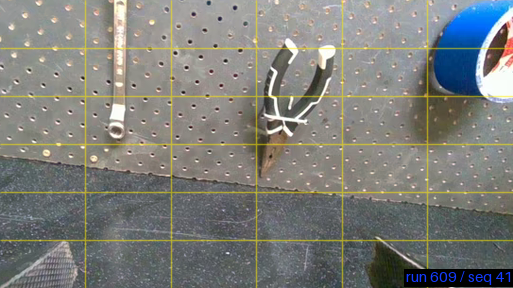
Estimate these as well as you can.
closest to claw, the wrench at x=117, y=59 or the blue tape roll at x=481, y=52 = wrench
